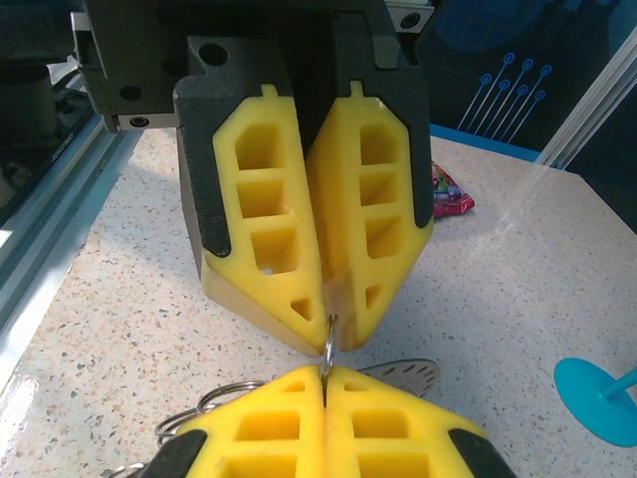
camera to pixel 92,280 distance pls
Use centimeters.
26.7
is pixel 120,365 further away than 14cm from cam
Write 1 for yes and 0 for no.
1
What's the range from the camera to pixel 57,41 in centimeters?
27.7
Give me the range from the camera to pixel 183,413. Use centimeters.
21.6
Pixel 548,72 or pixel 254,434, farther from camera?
pixel 548,72
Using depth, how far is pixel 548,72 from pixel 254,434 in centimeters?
77.1
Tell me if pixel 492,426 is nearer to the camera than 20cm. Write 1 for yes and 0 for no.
0
